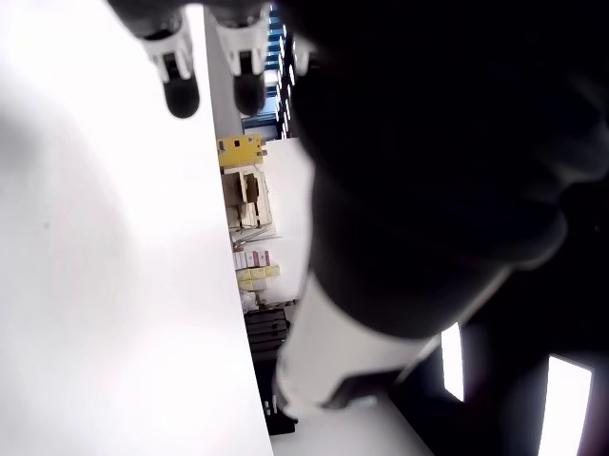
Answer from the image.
### Pixel (29, 241) is how far from the camera?
A. 8.7 centimeters B. 4.3 centimeters
A.

### Which one is closer up, pixel (69, 337) or pixel (93, 267)?
A. pixel (93, 267) B. pixel (69, 337)
B.

### what is distance of pixel (97, 242) to the camera
A. 6.3 centimeters B. 12.9 centimeters
B.

### Of the two, pixel (15, 198) and pixel (271, 154), which one is farther back?
A. pixel (15, 198) B. pixel (271, 154)
B.

